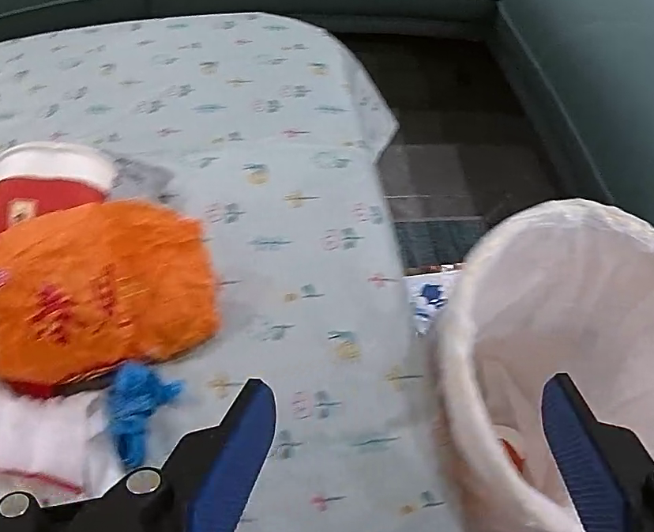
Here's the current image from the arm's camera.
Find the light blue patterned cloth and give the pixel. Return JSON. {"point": [262, 119]}
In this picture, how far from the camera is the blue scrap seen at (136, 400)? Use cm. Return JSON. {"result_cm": 22.9}
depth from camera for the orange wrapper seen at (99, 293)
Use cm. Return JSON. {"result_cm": 23.1}
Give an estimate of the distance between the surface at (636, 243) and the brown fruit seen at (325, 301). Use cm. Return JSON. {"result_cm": null}
